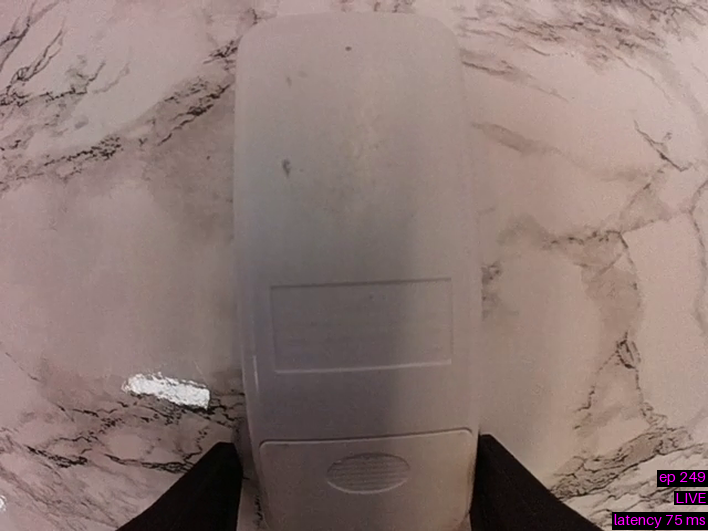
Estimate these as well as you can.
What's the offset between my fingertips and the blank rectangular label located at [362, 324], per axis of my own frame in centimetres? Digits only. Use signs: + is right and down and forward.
(+0.1, -4.2, +0.2)
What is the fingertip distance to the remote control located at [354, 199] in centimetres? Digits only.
6.6
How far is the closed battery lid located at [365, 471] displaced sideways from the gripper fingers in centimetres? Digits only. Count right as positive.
+0.2
